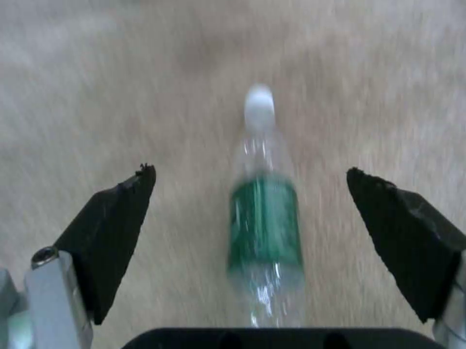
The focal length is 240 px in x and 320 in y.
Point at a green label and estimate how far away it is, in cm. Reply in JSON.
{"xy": [264, 229], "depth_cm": 16.4}
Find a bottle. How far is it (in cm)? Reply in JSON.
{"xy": [266, 272], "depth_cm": 15.9}
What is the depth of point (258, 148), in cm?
23.8
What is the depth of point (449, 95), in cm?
32.6
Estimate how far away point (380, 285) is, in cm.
21.3
